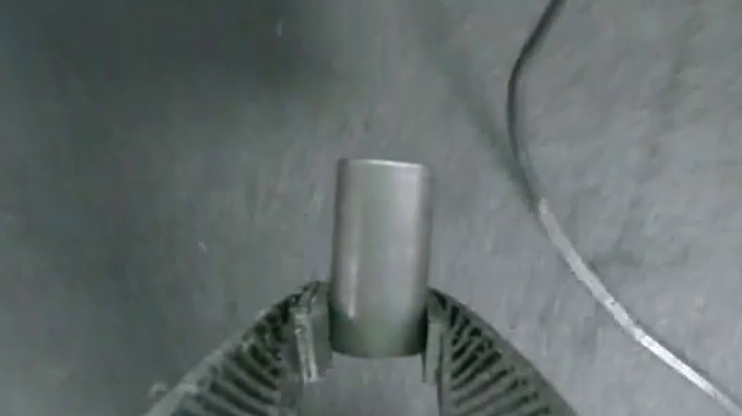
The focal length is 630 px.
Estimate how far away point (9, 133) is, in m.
0.217
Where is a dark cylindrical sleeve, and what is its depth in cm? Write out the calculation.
Pixel: (380, 248)
Edge pixels: (374, 358), (386, 160)
Size in pixels = sqrt((386 - 374)^2 + (358 - 160)^2) = 198 px
Real size: about 3.8 cm
Distance = focal length * real size / size in pixels = 630 * 3.8 / 198 = 12.1 cm
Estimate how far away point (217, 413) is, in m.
0.092
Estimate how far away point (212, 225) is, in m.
0.212
